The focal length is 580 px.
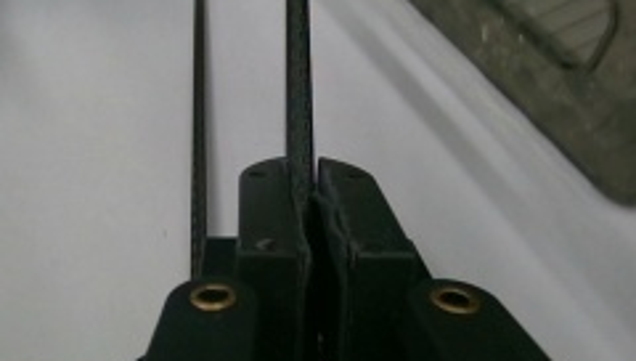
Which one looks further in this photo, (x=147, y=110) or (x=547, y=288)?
(x=147, y=110)

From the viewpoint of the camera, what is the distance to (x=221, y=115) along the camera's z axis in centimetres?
21.4

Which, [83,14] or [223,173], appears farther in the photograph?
[83,14]

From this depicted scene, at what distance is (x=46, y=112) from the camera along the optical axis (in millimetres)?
216

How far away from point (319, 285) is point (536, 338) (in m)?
0.11

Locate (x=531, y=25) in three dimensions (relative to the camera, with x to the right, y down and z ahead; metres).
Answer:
(0.067, -0.049, 0.191)

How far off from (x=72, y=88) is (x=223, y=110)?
0.07m

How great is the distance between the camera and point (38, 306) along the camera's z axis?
175mm

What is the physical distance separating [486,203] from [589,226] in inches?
1.20

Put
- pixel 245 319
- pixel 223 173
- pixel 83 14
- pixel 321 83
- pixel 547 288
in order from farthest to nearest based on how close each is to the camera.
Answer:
1. pixel 83 14
2. pixel 321 83
3. pixel 223 173
4. pixel 547 288
5. pixel 245 319

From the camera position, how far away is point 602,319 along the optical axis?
174 mm

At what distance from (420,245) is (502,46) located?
76 millimetres

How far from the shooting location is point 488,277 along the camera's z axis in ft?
0.59

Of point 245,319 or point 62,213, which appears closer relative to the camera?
point 245,319

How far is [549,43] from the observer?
0.19 m

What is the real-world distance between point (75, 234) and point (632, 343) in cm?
17.0

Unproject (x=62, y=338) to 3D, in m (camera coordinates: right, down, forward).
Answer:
(-0.078, 0.048, 0.169)

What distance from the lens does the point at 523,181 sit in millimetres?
198

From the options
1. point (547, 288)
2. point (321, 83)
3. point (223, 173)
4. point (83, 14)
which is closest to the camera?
point (547, 288)

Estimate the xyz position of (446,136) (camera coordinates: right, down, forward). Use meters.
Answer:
(0.044, -0.015, 0.208)

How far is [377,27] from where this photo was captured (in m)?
0.24

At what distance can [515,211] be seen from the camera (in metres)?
0.19

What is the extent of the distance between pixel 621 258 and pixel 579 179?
29 mm
